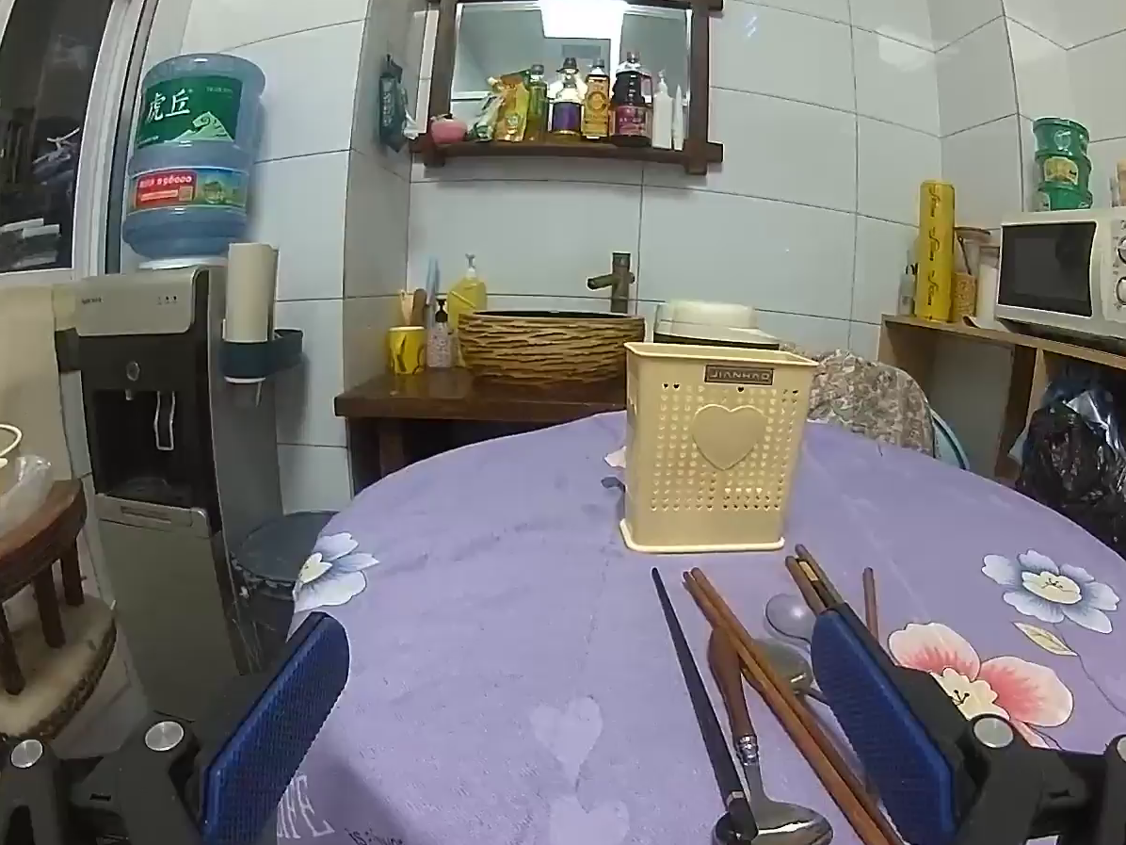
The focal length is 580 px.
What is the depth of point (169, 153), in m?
0.72
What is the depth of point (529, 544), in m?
0.45
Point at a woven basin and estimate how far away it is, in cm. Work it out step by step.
Location: (518, 345)
Edges: (550, 383), (552, 312)
Apparent span = √((552 − 550)² + (383 − 312)²) = 71 px
Real span ≈ 13.2 cm
Depth = focal length × real span / apparent span = 580 × 13.2 / 71 = 107.8 cm
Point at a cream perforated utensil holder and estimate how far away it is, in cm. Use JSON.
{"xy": [711, 417], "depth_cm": 41.6}
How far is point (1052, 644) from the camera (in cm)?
28.9
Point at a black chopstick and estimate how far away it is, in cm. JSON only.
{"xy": [731, 791], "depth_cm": 21.2}
